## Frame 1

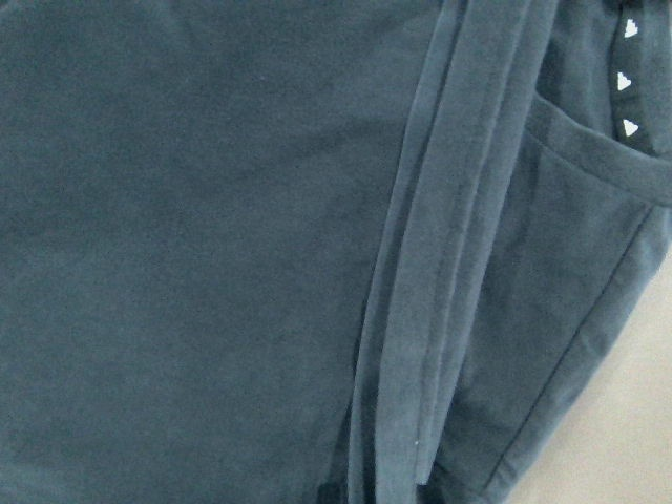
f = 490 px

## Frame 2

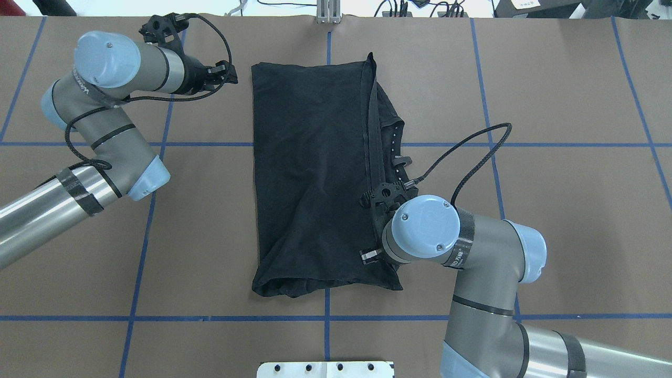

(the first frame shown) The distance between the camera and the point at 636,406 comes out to 0.186 m.
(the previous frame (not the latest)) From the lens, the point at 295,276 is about 0.184 m away.
